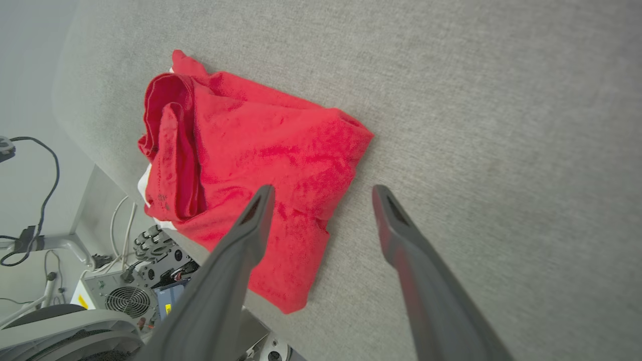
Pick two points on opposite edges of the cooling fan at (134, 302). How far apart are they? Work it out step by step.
Physical size ≈ 12.2 cm
Opposite edges: (109, 293), (149, 308)
Size in the image = √((149 - 109)² + (308 - 293)²) = 43 px
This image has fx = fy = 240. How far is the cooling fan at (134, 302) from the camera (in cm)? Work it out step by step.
Depth = focal length · physical size / size in the image = 240 · 12.2 / 43 = 68.1 cm
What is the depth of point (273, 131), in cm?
17.7
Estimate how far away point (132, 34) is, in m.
0.313
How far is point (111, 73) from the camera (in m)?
0.329
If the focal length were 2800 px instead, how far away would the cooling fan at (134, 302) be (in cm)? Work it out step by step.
Depth = focal length · physical size / size in the image = 2800 · 12.2 / 43 = 794.4 cm
